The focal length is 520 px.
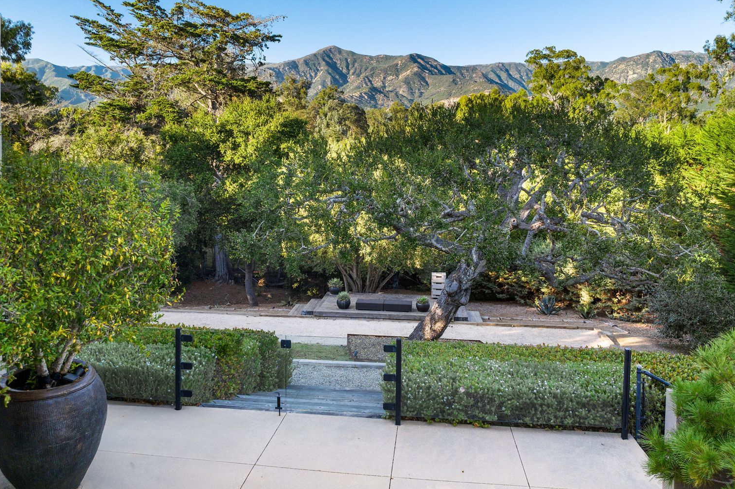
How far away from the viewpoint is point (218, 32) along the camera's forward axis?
89.5ft

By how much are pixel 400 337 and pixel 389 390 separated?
59cm

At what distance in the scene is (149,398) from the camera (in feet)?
19.7

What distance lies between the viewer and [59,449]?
386cm

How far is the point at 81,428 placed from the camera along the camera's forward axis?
3.99 m

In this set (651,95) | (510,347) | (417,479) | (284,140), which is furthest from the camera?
(651,95)

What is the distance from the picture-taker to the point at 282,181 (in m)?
12.0

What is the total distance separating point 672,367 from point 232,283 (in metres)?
23.9

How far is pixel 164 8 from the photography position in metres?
27.8

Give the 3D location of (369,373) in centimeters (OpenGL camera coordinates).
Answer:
(2, -156, -624)

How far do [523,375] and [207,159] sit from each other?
68.0 ft

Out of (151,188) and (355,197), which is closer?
(151,188)

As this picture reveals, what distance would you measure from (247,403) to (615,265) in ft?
24.1

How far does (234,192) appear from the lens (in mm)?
22010

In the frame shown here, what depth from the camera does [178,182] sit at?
22.2 meters

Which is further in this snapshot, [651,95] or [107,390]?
[651,95]

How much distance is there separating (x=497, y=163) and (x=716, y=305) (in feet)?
20.8

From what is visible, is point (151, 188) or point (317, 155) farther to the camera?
point (317, 155)

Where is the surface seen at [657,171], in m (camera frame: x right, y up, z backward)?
(5.92, 1.49, -10.64)

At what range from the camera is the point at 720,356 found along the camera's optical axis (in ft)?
11.8

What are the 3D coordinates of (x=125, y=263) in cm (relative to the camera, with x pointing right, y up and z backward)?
(-206, -16, -438)

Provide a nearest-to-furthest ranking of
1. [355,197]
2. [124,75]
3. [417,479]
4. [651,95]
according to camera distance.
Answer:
[417,479]
[355,197]
[124,75]
[651,95]

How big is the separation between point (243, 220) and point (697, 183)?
1748 cm
